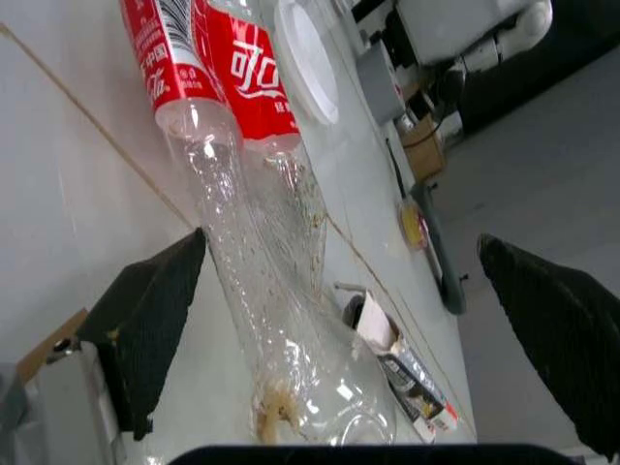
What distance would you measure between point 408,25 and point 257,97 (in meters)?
0.698

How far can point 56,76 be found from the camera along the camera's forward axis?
112 millimetres

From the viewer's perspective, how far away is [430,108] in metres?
0.848

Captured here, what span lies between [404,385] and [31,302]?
0.256m

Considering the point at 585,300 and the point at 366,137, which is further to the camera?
the point at 366,137

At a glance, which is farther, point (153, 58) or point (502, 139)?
point (502, 139)

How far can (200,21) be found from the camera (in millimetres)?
133

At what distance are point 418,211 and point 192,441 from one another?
434mm

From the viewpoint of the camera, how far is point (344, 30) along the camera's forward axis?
54.4cm

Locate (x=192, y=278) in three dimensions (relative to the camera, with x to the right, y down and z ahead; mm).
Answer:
(-39, 11, 105)

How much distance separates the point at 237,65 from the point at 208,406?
0.376ft

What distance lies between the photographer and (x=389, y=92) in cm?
52.7

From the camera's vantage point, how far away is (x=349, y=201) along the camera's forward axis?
0.326 m

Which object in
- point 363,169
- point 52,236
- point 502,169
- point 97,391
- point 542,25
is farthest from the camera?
point 502,169

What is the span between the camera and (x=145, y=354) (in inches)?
3.02

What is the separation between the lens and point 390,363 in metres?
0.245

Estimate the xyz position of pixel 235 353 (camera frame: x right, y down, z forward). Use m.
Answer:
(-0.034, 0.042, 0.148)
